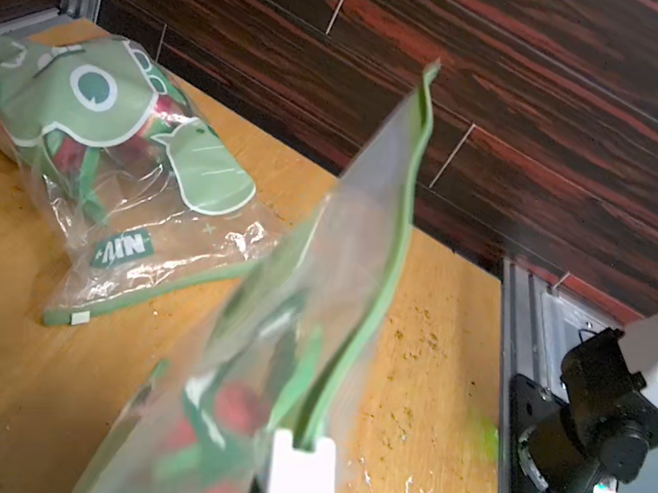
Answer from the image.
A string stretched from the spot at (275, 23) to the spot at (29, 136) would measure 40 centimetres.
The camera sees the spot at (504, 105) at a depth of 71 centimetres.
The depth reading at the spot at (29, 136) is 43 centimetres.
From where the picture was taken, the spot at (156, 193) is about 48 centimetres away.
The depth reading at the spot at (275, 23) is 72 centimetres.
